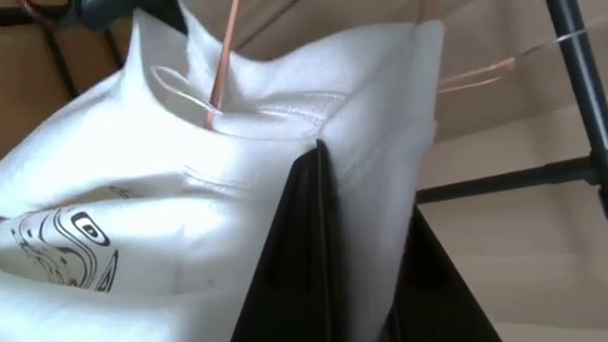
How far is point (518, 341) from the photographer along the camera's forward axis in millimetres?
784

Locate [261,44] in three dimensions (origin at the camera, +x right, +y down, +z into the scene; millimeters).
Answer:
(-109, -319, 1033)

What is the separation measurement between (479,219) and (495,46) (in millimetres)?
320

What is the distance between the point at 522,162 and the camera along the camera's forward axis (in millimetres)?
687

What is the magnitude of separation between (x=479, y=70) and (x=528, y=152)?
0.163 metres

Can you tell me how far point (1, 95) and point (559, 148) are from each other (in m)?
1.288

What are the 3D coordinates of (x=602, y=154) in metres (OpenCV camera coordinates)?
(0.274, -0.015, 0.365)

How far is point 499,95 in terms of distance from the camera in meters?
0.690

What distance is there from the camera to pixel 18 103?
1100mm

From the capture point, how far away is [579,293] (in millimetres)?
676

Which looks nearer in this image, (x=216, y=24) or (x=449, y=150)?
(x=449, y=150)

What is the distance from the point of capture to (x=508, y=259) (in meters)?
0.755

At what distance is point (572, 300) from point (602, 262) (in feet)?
0.305

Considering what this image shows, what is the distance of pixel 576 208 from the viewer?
2.121 ft

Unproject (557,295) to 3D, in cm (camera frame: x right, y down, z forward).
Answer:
(45.2, 22.2, 70.5)

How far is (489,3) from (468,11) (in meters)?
0.037

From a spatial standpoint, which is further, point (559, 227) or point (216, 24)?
point (216, 24)

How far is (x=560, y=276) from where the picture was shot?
0.691 metres

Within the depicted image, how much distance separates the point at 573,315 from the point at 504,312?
127 mm

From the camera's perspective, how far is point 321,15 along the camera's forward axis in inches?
34.52
